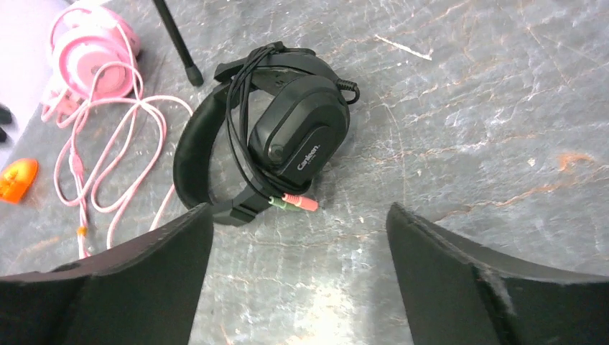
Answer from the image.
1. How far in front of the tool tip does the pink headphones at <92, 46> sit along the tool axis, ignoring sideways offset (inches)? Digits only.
12.7
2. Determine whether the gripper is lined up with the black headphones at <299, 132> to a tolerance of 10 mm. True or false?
False
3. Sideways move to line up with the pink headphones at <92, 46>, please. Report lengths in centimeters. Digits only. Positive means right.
-28.9
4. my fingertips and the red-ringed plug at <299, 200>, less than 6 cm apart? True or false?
False
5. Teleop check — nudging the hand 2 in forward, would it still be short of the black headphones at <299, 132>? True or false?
True
